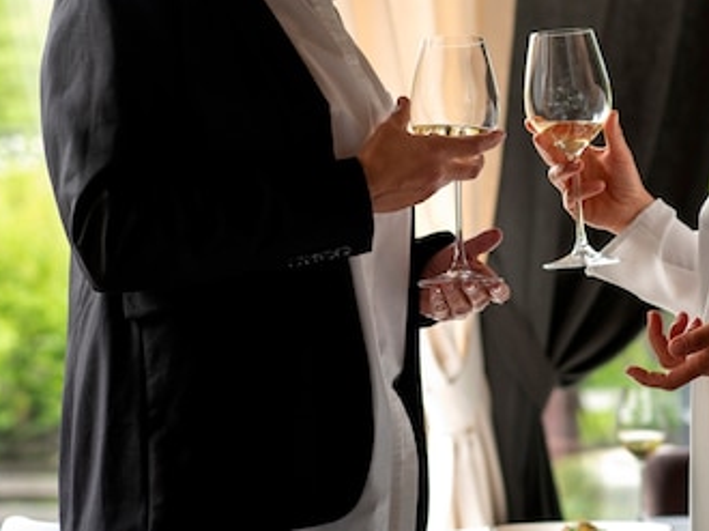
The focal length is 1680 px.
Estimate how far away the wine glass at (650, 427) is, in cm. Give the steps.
Endpoints: (639, 385), (639, 461)
Physical size: about 16.7 cm
Size in pixels = 461 - 385 = 76 px
Depth = focal length * physical size / size in pixels = 1680 * 16.7 / 76 = 369.2 cm
